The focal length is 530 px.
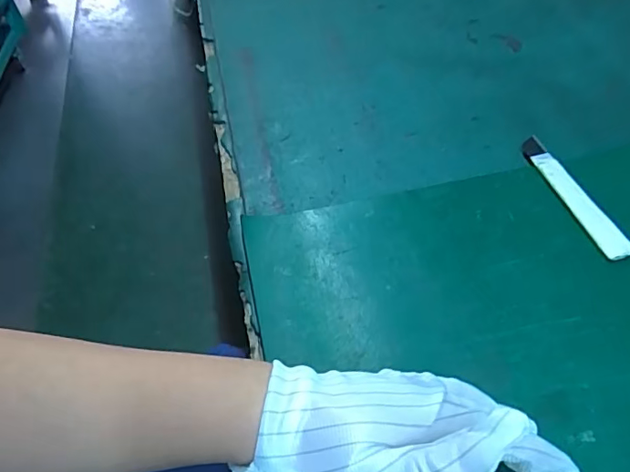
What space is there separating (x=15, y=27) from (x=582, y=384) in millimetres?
2199

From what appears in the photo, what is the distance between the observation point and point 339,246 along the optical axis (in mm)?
423

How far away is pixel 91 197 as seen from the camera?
157.0 cm

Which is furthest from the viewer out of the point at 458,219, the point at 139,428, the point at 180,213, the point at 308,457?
the point at 180,213

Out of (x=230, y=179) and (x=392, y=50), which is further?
(x=392, y=50)

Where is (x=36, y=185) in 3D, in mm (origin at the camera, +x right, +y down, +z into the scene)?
(-872, -155, 1659)

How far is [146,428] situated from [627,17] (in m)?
0.67

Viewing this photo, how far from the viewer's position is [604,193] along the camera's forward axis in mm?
447

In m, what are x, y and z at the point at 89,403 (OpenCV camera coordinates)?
(-0.107, 0.080, 0.245)

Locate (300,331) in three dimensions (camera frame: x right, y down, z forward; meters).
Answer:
(-0.011, 0.068, 0.371)

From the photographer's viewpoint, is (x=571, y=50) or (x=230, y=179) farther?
(x=571, y=50)

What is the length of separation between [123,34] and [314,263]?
2.07 metres

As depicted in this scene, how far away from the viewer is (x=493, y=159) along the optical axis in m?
0.48

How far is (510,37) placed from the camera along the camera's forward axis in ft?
2.02

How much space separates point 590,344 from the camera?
358 mm

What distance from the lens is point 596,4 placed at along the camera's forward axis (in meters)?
0.66

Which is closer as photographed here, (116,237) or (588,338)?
(588,338)

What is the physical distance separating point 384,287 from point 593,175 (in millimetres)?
215

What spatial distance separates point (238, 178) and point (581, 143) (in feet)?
1.02

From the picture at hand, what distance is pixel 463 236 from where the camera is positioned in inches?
16.72

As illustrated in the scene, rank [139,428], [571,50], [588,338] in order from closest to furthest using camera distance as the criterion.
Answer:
[139,428] < [588,338] < [571,50]

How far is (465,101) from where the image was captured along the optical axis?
537 mm

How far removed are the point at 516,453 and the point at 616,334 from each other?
0.540 feet
